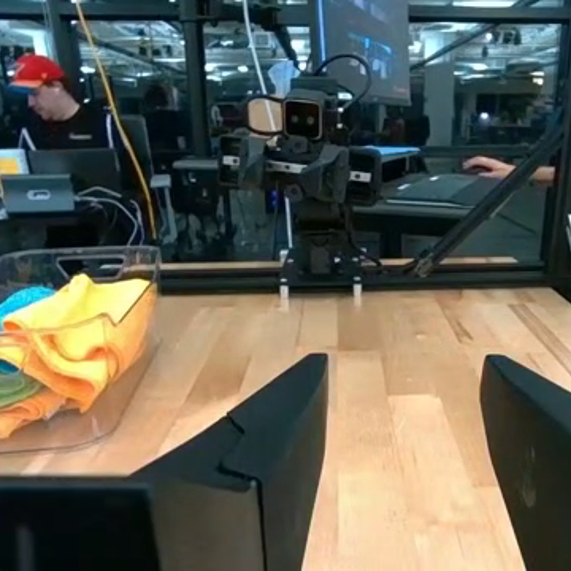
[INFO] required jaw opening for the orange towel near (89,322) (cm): 9.4
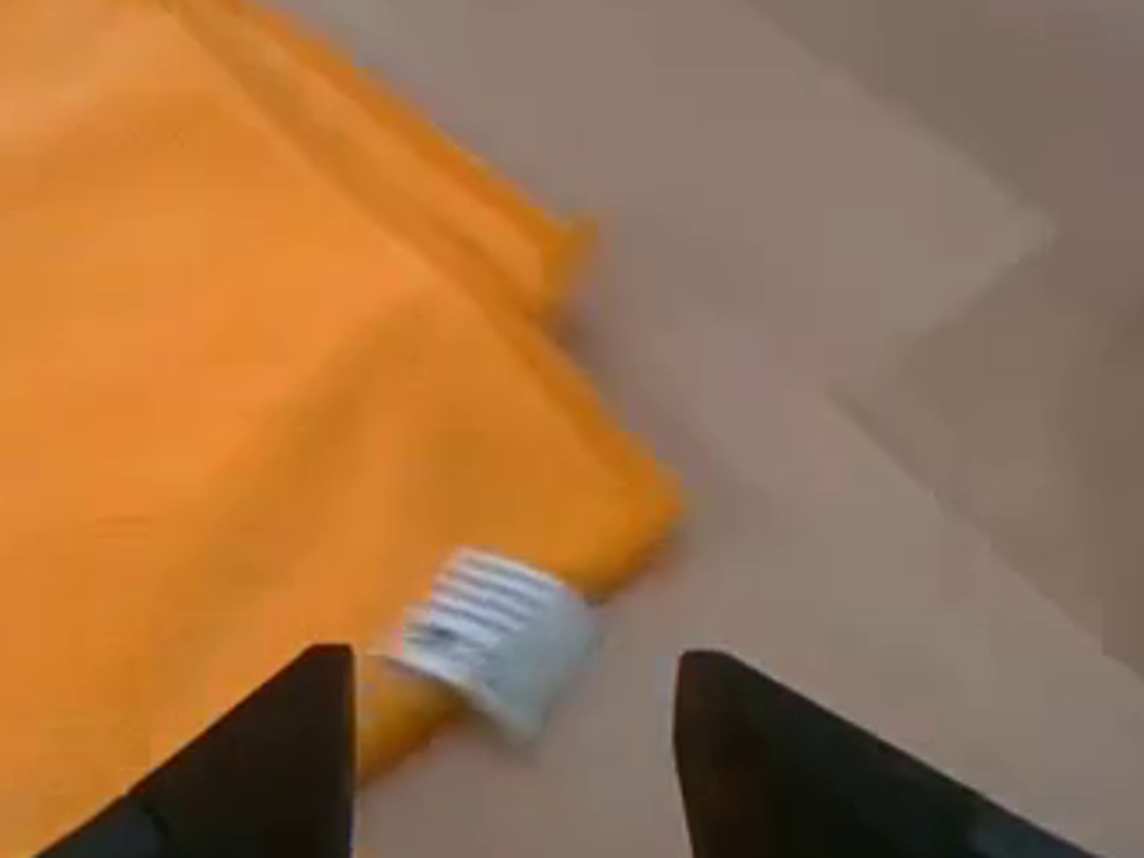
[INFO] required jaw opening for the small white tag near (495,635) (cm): 2.3
